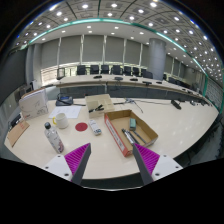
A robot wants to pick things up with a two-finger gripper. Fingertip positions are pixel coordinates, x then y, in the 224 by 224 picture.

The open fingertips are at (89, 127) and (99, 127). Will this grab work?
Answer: Yes

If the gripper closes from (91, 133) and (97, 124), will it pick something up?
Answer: Yes

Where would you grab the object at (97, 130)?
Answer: [[88, 130], [100, 126]]

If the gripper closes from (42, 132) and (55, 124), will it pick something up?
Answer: Yes

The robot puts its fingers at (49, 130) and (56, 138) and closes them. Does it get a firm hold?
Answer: No

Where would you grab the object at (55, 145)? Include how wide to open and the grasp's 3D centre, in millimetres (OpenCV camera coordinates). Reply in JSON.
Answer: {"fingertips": [[43, 133], [54, 124]], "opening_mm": 75, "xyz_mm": [-290, 80, 314]}

